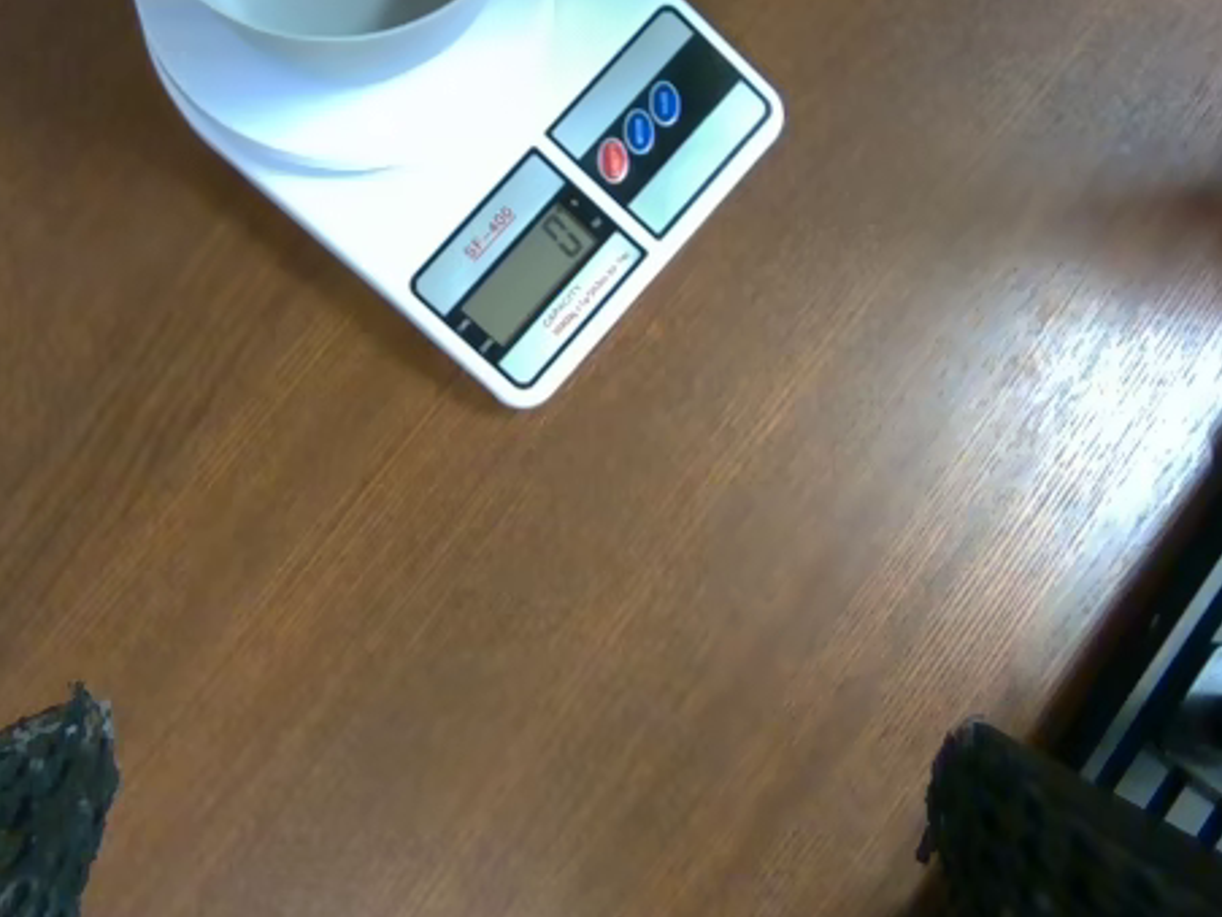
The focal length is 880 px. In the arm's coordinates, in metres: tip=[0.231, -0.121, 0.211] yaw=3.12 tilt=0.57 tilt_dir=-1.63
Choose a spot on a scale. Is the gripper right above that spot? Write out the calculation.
Scale: at (509, 177)
Spot straight below the gripper: (518, 616)
Offset right in the picture: about -0.005 m
Offset up in the picture: about 0.153 m
Picture right, in the arm's axes = (cos(yaw), sin(yaw)) = (cos(3.12), sin(3.12)) = (-1.000, 0.022)
Picture up, in the arm's axes = (-sin(yaw), cos(yaw)) = (-0.022, -1.000)
Move = offset right * picture right + offset up * picture up = -0.005 * (-1.000, 0.022) + 0.153 * (-0.022, -1.000) = (0.002, -0.153) m
Goal = tip + move = (0.231, -0.121) + (0.002, -0.153) = (0.233, -0.274) m
Length of the move = sqrt(0.002^2 + (-0.153)^2) = 0.153 m
Lined up (within 0.02 m)? 0.153 >= 0.02, so no
